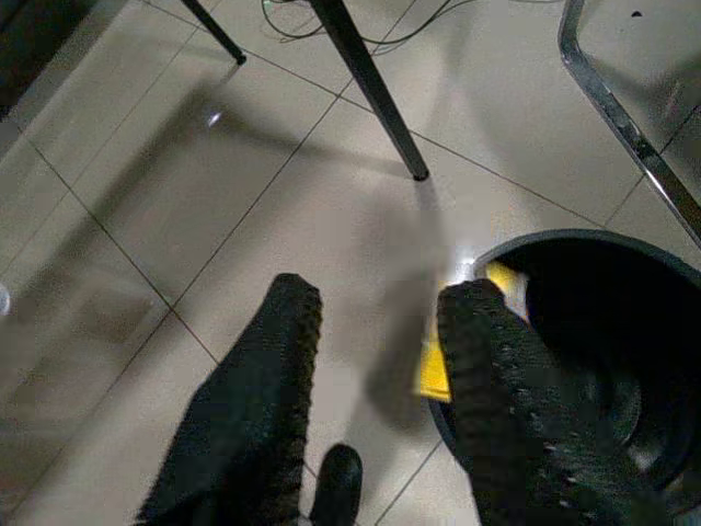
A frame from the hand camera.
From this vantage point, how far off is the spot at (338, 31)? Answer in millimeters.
449
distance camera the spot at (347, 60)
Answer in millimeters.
488
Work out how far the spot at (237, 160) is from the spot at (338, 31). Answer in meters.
0.534
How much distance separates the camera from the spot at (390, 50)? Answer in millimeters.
854
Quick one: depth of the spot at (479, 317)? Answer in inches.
3.1
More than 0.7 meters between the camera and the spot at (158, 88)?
yes
